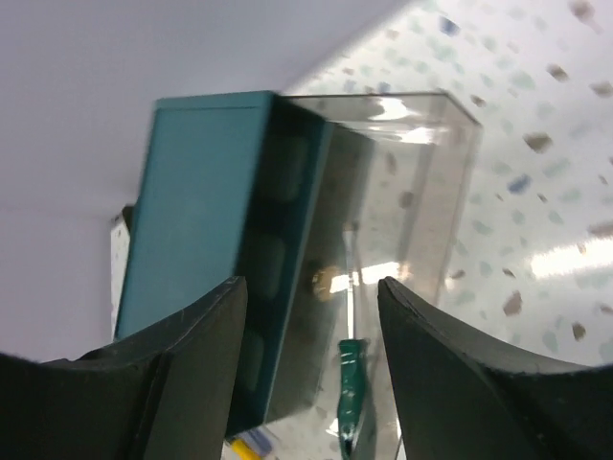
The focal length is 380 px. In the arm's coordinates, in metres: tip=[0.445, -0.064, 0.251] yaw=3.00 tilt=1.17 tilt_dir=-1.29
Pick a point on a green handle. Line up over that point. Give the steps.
Green handle: at (351, 349)
Going straight down, the gripper lands at: (510, 282)
Offset right in the picture ≈ -0.094 m
Offset up in the picture ≈ -0.055 m
Picture right, in the arm's axes = (cos(yaw), sin(yaw)) = (cos(3.00), sin(3.00)) = (-0.990, 0.141)
Picture up, in the arm's axes = (-sin(yaw), cos(yaw)) = (-0.141, -0.990)
Move = offset right * picture right + offset up * picture up = -0.094 * (-0.990, 0.141) + (-0.055) * (-0.141, -0.990) = (0.101, 0.041) m
Goal = tip + move = (0.445, -0.064) + (0.101, 0.041) = (0.546, -0.023) m
Distance to move = sqrt(0.101^2 + 0.041^2) = 0.109 m
Lined up before the move (within 0.02 m)? 0.109 >= 0.02, so no
